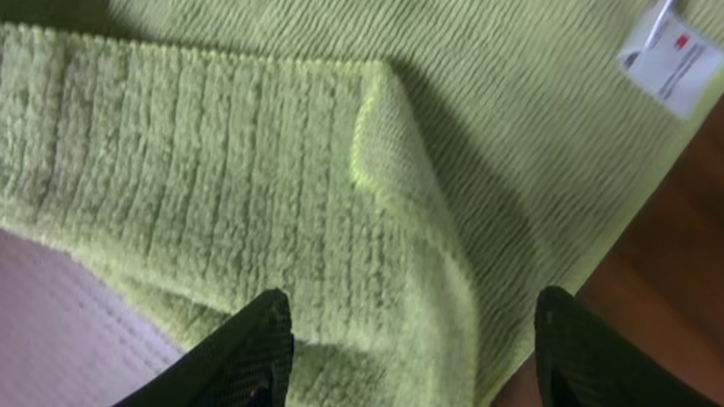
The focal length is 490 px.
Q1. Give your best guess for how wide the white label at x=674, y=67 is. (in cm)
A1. ~2.0 cm

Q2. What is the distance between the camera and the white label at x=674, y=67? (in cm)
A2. ~13.0 cm

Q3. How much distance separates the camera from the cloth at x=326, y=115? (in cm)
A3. ~14.0 cm

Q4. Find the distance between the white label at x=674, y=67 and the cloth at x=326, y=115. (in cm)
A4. ~9.7 cm

